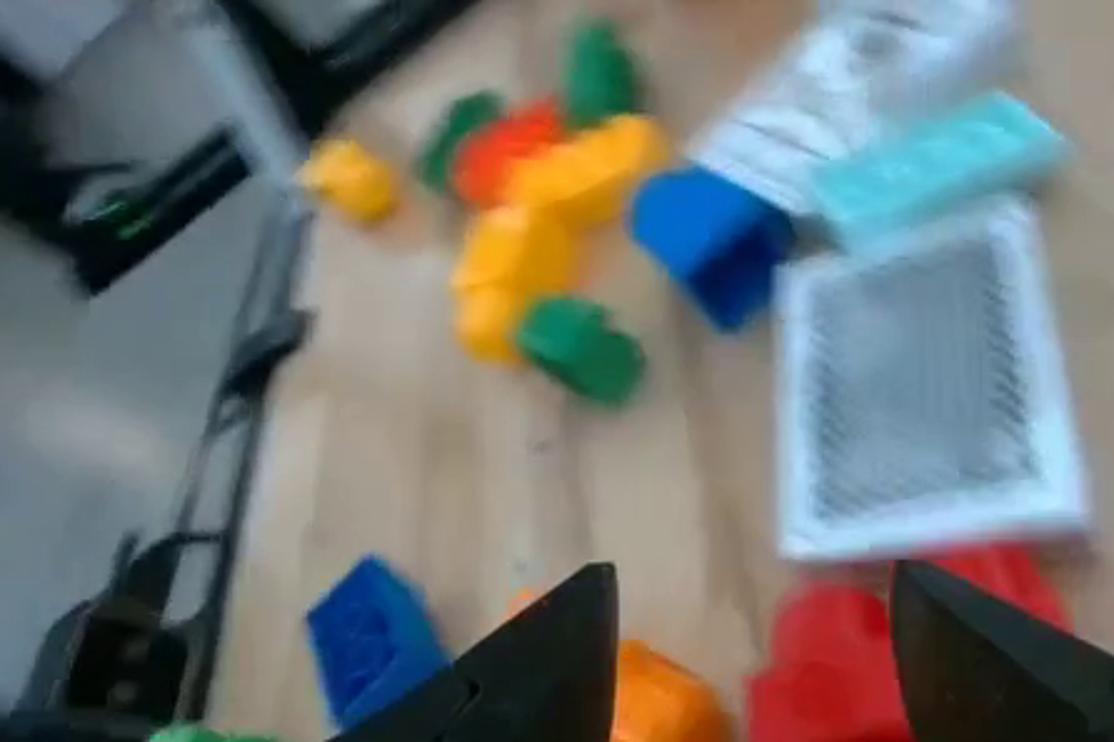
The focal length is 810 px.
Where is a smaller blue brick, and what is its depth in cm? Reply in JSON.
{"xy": [373, 635], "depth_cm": 24.7}
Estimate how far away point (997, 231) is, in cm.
20.1
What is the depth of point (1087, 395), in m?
0.188
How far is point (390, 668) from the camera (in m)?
0.236
